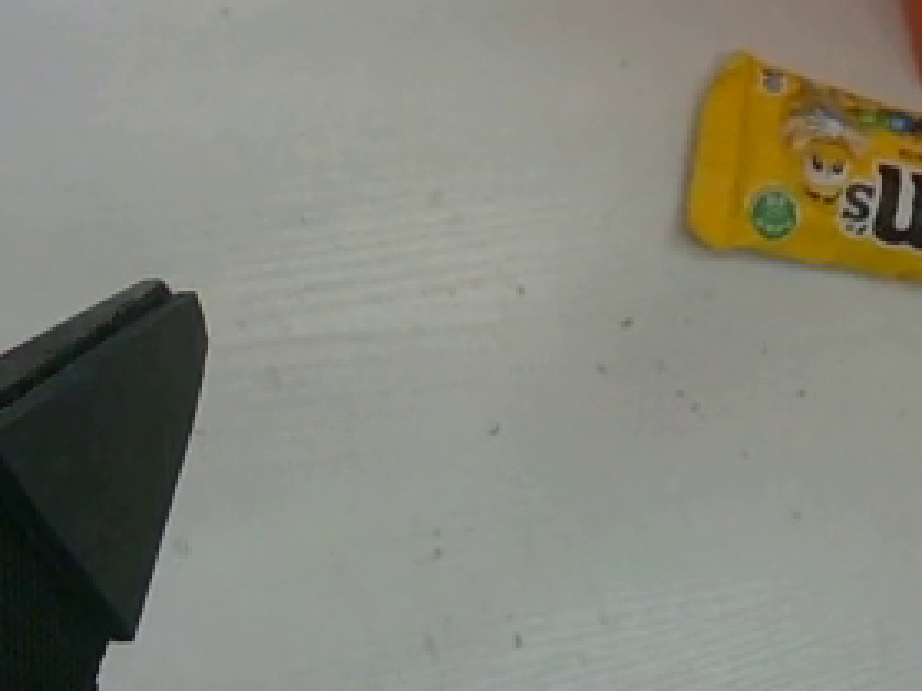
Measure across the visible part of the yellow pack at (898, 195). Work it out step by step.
True size ≈ 5.2 cm
Edges: (884, 271), (915, 112)
Size in pixels = √((915 − 884)² + (271 − 112)²) = 162 px
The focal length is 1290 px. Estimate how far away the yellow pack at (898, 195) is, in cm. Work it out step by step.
Distance from the camera = focal length × true size / size in pixels = 1290 × 5.2 / 162 = 41.4 cm
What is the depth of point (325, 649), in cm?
32.9
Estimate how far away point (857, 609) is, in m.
0.381
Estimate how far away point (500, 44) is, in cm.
38.9
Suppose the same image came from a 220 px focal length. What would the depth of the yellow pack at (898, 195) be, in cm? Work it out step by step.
Distance from the camera = focal length × true size / size in pixels = 220 × 5.2 / 162 = 7.1 cm
